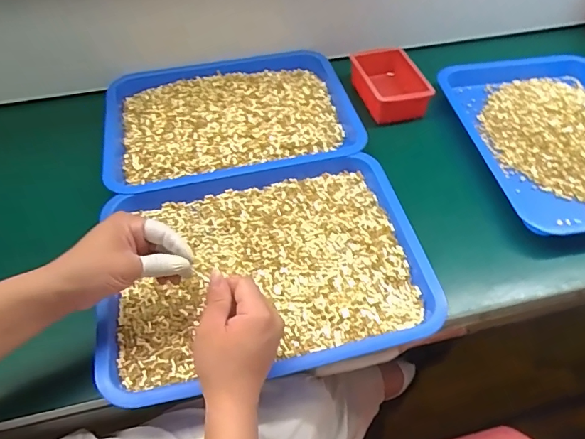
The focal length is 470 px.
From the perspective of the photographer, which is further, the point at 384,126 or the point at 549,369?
the point at 549,369

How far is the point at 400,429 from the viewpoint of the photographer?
4.562 ft

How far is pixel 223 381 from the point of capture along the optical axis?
0.417 m

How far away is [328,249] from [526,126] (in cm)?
38.0

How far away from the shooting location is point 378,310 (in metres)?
0.544

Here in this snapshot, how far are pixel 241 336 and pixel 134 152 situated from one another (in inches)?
15.58

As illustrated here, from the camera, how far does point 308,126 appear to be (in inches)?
28.58

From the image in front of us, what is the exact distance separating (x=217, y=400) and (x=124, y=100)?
557 mm

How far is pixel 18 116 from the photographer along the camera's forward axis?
83.1 cm

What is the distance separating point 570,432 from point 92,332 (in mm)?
1294

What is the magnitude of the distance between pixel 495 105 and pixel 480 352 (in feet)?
2.931

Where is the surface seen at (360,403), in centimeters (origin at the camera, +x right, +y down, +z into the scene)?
(9.4, 25.6, 65.0)

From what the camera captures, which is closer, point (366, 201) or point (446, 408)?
point (366, 201)

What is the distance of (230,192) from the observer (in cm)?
65.7

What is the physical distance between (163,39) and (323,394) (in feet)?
2.356

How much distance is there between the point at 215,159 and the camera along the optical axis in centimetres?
69.3

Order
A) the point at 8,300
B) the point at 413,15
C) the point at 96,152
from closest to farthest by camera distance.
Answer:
the point at 8,300 → the point at 96,152 → the point at 413,15

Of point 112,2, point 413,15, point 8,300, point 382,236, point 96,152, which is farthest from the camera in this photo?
point 413,15

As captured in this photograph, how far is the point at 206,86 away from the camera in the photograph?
79.9cm

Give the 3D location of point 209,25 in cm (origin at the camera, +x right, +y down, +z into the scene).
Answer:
(-16.4, -38.3, 93.1)

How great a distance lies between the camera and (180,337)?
52.6cm

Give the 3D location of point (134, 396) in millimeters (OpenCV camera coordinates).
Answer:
(-154, 174, 465)

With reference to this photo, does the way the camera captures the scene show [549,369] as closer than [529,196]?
No
